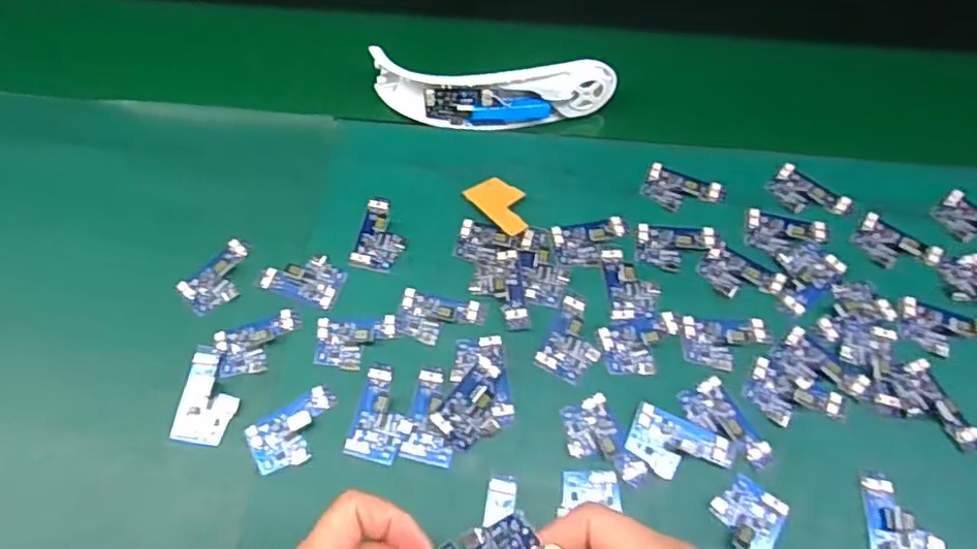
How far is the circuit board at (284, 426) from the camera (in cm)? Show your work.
Endpoints: (249, 451), (335, 399)
True size ≈ 6.2 cm
Size in the image = √((335 - 249)² + (451 - 399)²) = 100 px
Focal length ≈ 640 px
Distance = focal length × true size / size in the image = 640 × 6.2 / 100 = 39.7 cm
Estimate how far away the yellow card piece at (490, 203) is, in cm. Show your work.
Endpoints: (475, 184), (526, 230)
True size ≈ 5.1 cm
Size in the image = √((526 - 475)² + (230 - 184)²) = 69 px
Distance = focal length × true size / size in the image = 640 × 5.1 / 69 = 47.3 cm
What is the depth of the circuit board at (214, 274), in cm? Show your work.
Endpoints: (184, 300), (249, 247)
True size ≈ 5.9 cm
Size in the image = √((249 - 184)² + (300 - 247)²) = 84 px
Distance = focal length × true size / size in the image = 640 × 5.9 / 84 = 45.0 cm
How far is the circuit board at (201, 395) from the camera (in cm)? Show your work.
Endpoints: (215, 350), (185, 444)
True size ≈ 6.3 cm
Size in the image = √((215 - 185)² + (444 - 350)²) = 99 px
Distance = focal length × true size / size in the image = 640 × 6.3 / 99 = 40.7 cm
